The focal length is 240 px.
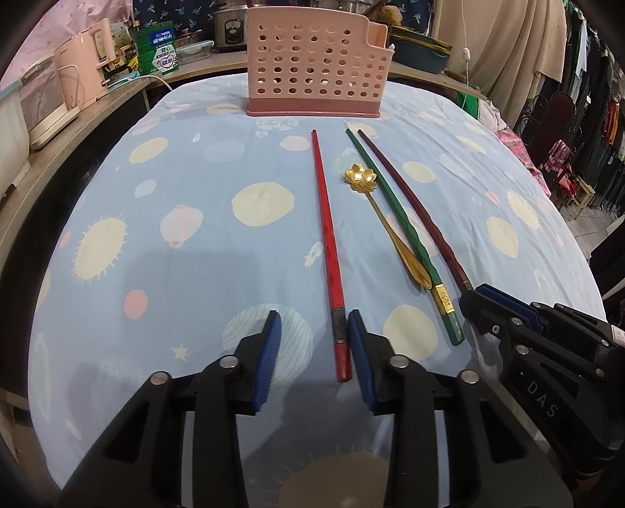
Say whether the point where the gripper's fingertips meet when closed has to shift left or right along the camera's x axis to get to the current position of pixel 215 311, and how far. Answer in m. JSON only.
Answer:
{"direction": "left", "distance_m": 0.054}

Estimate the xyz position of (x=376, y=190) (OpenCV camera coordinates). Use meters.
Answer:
(0.053, -0.053, 0.192)

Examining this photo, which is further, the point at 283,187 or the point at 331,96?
the point at 331,96

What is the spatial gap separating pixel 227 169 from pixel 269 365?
169mm

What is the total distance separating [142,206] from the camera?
163mm

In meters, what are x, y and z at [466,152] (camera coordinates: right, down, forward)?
(0.215, -0.142, 0.264)

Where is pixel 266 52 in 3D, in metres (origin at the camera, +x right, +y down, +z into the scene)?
(-0.053, -0.226, 0.197)

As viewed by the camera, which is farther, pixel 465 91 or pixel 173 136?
pixel 465 91

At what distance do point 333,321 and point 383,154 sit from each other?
18.1cm

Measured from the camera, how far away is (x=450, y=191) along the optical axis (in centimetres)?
20.3

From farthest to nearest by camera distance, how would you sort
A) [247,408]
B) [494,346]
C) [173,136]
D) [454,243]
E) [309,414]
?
[173,136], [454,243], [494,346], [309,414], [247,408]

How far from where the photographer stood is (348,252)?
0.15m

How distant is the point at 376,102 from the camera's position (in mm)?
276

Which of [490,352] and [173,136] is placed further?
[173,136]

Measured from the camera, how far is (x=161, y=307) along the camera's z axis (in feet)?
0.39

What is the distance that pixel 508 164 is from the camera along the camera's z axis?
0.28m

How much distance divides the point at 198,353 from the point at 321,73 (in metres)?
0.30

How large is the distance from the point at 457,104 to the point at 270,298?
3.422 ft

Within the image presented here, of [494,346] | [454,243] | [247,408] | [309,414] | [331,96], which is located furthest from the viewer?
[331,96]

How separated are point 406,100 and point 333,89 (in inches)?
8.41

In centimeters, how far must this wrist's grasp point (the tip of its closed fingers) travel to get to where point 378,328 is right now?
3.7

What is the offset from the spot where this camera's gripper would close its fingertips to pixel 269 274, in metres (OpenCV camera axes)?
(-0.025, -0.023, 0.009)

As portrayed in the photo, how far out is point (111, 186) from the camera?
178 millimetres

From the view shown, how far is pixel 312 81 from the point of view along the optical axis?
235mm

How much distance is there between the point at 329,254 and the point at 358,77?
242 millimetres

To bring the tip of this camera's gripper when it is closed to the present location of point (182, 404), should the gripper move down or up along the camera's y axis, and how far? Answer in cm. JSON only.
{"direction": "down", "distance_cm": 1.7}

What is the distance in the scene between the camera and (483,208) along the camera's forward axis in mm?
196
